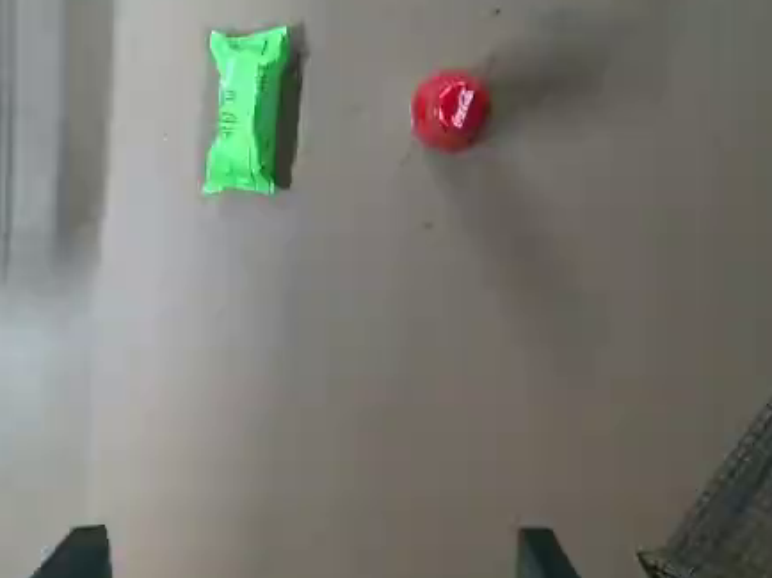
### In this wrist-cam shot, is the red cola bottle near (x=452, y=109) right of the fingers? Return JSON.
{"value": true}

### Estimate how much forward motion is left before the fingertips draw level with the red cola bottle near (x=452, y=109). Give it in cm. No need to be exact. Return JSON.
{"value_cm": 22}

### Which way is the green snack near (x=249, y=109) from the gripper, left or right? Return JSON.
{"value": "left"}

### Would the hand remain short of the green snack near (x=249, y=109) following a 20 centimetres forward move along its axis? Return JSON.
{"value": true}

